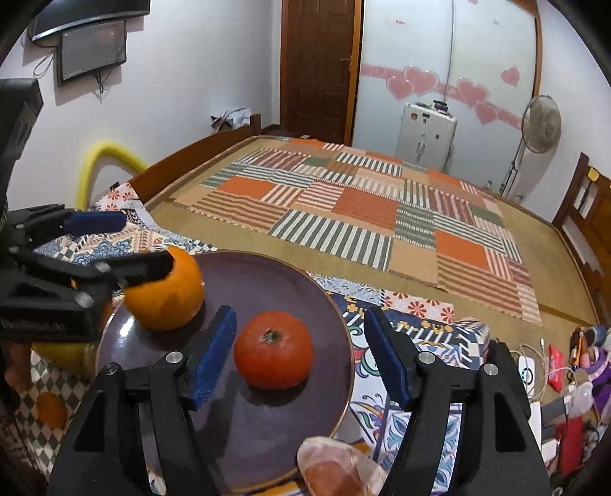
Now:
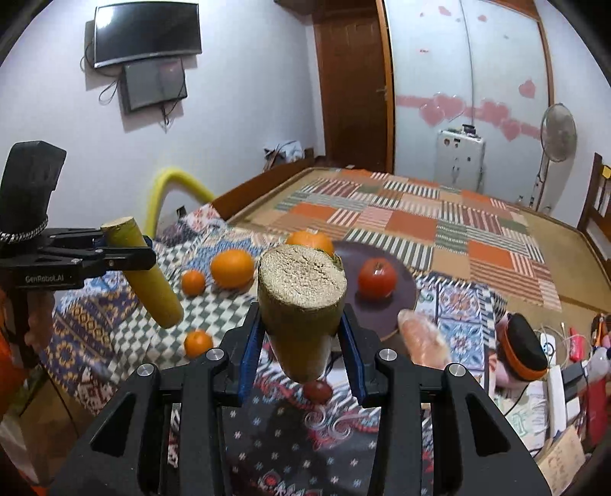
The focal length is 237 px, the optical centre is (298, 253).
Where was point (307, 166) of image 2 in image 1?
[251, 135]
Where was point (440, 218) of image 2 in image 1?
[401, 200]
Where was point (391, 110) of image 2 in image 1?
[355, 79]
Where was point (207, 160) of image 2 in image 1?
[145, 129]
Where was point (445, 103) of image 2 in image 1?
[416, 78]
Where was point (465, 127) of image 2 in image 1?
[436, 103]
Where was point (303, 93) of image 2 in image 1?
[261, 59]
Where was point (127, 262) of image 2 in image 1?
moved
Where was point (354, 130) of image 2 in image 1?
[312, 99]
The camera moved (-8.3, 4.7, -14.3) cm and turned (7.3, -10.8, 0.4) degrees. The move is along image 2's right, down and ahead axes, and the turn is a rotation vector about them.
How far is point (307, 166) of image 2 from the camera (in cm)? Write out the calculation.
Same point in image 1: (251, 135)
Lens distortion: too large to triangulate
Depth ≈ 140.6 cm
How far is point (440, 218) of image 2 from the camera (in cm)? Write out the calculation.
Same point in image 1: (401, 200)
Lens distortion: too large to triangulate
Depth ≈ 79.9 cm
